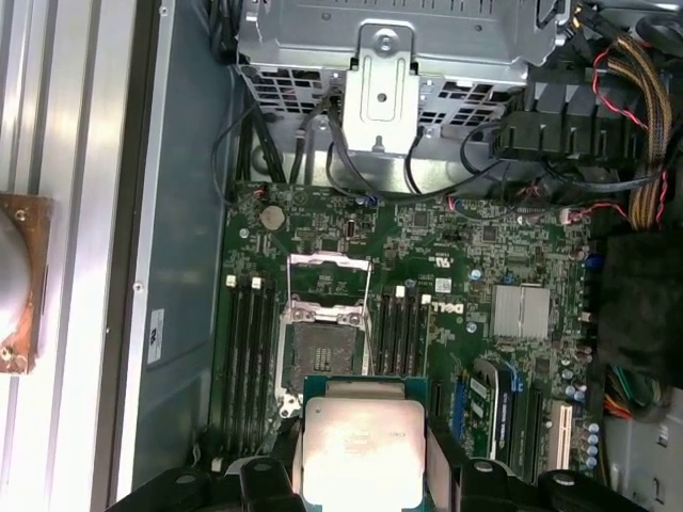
how far between pixel [301, 337] and pixel [32, 251]
[cm] No need to be exact. Leave out the unit.
25
I want to know how far pixel [32, 251] is from the camera. [cm] No need to be exact. Leave out the unit.
37
Between pixel [116, 238] and pixel [301, 337], which is at greater depth?
pixel [301, 337]
So which is further, pixel [576, 377] or pixel [445, 486]?
pixel [576, 377]
Tell me the distance between the camera and pixel [583, 214]. [cm] No need to be exact. Leave out the unit.
35
Find the distance between pixel [63, 158] and the camera. [cm] No need to be exact. Leave out the unit.
38
need distance pixel [576, 377] to pixel [116, 238]
[cm] No need to be exact. Leave out the unit.
35
